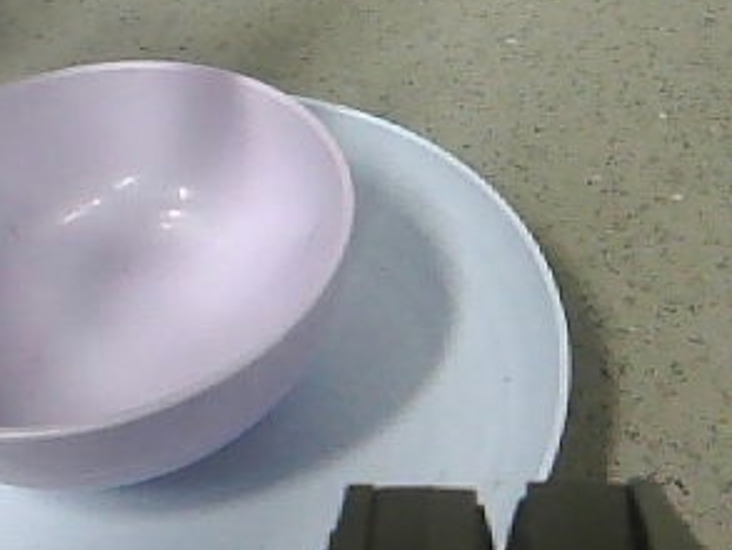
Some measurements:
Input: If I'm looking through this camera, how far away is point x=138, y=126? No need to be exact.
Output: 37 centimeters
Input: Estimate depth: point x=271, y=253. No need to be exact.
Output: 36 centimeters
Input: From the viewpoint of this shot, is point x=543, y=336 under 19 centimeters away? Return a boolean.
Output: false
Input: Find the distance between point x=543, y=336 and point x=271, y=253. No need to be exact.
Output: 8 centimeters
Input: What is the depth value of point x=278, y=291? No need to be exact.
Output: 36 centimeters
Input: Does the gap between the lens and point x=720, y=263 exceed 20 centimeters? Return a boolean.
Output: true
